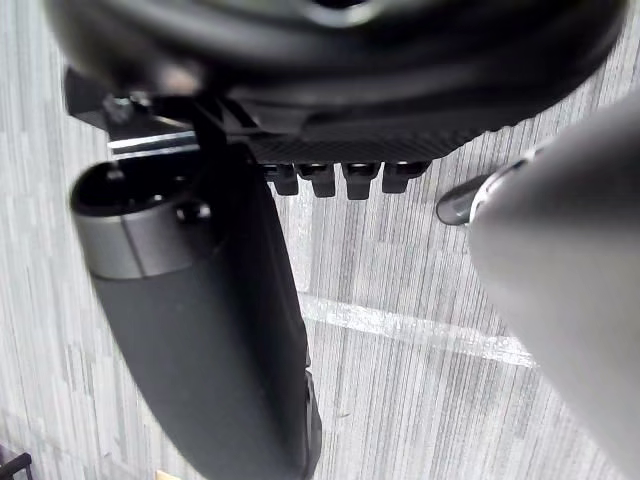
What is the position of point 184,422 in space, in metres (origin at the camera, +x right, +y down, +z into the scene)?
(-0.032, 0.040, 0.068)

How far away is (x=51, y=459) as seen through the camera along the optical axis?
1.23 metres

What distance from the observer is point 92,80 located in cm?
4.9

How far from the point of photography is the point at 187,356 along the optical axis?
0.196 ft

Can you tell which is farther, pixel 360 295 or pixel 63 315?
pixel 63 315

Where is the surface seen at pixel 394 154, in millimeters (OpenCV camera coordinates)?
(17, -22, 75)

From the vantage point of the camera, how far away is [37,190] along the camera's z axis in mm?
890

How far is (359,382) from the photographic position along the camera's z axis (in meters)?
0.68

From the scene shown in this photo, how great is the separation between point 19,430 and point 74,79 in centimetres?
199.2

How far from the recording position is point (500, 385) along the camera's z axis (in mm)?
585

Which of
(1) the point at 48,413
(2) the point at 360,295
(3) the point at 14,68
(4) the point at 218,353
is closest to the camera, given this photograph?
(4) the point at 218,353

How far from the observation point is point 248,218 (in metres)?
0.06

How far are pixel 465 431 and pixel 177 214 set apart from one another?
760 millimetres

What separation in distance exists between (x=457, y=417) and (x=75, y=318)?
1115 millimetres

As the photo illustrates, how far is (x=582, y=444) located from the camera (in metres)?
0.56

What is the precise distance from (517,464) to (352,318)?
0.43 metres

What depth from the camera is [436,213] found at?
56.0 cm

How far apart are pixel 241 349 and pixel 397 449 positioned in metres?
0.78

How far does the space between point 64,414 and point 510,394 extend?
1462 mm

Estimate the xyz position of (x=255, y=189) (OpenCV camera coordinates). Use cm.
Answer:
(-1.6, -1.2, 6.9)

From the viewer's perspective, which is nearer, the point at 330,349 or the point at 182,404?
the point at 182,404

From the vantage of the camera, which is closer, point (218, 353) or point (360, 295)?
point (218, 353)

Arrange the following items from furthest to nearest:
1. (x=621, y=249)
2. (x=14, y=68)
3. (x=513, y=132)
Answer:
(x=14, y=68), (x=513, y=132), (x=621, y=249)
